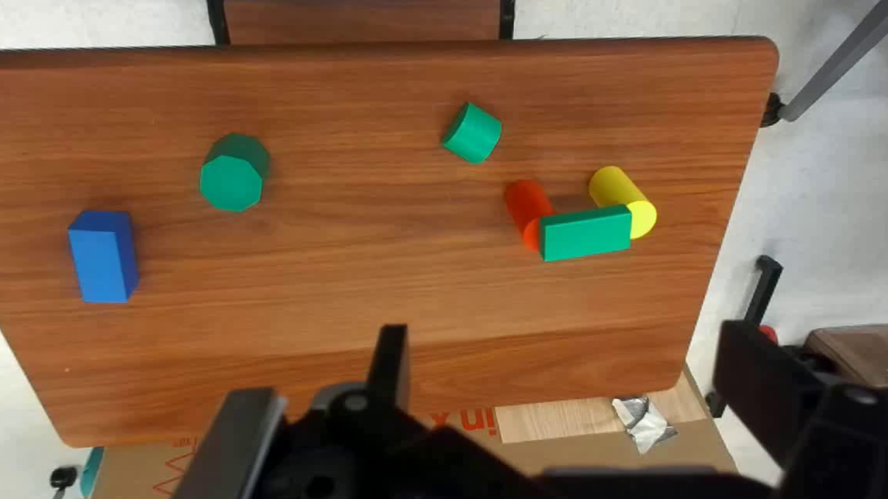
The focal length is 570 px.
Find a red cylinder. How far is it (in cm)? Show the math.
Position in the image: (528, 202)
Opposite edges: (513, 221), (550, 202)
Apparent size = sqrt((550 - 513)^2 + (221 - 202)^2) = 42 px
Real size ≈ 3.0 cm
Distance from the camera = focal length * real size / apparent size = 570 * 3.0 / 42 = 40.7 cm
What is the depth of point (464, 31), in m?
1.05
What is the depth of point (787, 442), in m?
0.13
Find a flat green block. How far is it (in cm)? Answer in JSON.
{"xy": [585, 233], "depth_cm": 38.8}
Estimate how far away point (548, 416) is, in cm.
59.1
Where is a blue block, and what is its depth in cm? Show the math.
Position in the image: (102, 259)
Opposite edges: (98, 211), (108, 303)
Apparent size = sqrt((108 - 98)^2 + (303 - 211)^2) = 93 px
Real size ≈ 6.6 cm
Distance from the camera = focal length * real size / apparent size = 570 * 6.6 / 93 = 40.5 cm
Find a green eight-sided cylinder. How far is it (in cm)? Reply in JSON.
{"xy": [231, 182], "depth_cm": 36.3}
